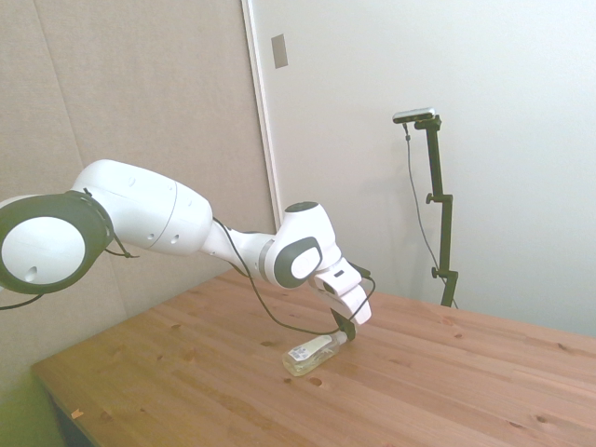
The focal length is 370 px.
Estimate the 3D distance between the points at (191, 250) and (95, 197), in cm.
14.9
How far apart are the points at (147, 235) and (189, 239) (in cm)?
5.7
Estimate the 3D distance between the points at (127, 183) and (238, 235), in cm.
28.7
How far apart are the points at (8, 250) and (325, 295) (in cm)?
58.3
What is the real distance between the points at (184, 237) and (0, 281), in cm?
20.9
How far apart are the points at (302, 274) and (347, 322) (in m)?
0.217
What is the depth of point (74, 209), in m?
0.388
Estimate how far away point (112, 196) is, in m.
0.451
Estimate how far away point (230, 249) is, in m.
0.704
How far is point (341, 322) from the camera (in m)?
0.831
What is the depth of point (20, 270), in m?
0.352
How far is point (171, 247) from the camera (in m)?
0.517
